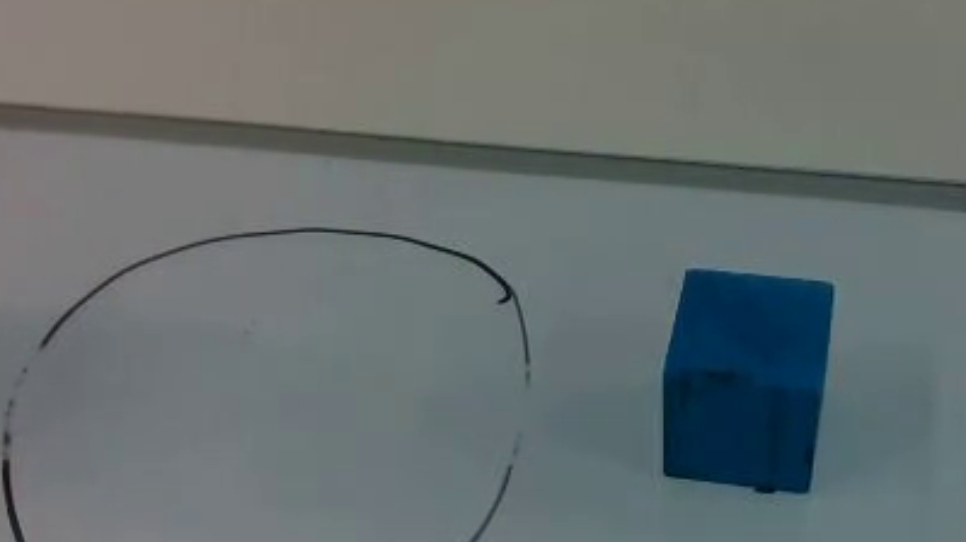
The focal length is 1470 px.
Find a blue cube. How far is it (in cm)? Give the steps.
Pixel: (751, 381)
Endpoints: (729, 485), (758, 276)
Apparent size = sqrt((758 - 729)^2 + (485 - 276)^2) = 211 px
Real size: about 6.9 cm
Depth = focal length * real size / apparent size = 1470 * 6.9 / 211 = 48.1 cm
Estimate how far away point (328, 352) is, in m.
0.534
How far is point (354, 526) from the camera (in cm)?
48.1
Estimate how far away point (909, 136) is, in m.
0.622
